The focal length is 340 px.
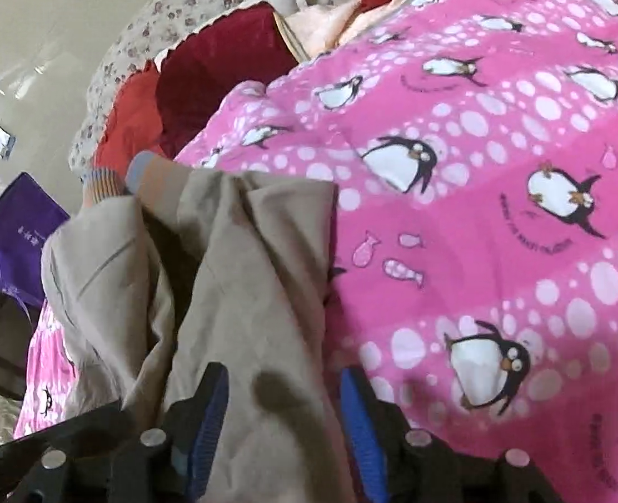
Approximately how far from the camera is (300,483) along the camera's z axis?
107mm

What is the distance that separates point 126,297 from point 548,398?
220mm

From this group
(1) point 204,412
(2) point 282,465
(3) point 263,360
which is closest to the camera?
(1) point 204,412

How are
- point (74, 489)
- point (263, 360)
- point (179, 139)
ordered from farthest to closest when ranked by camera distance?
1. point (179, 139)
2. point (263, 360)
3. point (74, 489)

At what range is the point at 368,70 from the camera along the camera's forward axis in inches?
11.64

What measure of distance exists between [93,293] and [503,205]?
238 millimetres

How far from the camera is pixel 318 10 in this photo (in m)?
0.542

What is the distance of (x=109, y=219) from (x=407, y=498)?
0.607ft

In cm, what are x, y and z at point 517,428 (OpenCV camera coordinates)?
(10.5, 8.2, 12.7)

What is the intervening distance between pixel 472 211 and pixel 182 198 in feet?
0.602

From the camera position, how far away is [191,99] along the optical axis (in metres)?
0.681

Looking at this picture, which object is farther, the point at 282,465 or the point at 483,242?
the point at 483,242

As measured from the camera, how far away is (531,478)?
0.053 metres

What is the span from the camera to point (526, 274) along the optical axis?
0.163 m

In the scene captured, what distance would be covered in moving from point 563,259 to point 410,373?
0.109 meters

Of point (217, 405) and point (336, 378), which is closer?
point (217, 405)

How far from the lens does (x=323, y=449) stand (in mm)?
117

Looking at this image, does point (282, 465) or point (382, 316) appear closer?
point (282, 465)

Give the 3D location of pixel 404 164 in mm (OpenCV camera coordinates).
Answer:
(63, -57, 214)

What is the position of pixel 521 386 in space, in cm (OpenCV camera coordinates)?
(11.0, 6.5, 13.8)

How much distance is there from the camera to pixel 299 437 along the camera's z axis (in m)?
0.119

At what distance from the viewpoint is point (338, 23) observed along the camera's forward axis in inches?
20.22

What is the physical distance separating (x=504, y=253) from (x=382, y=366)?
0.096 m
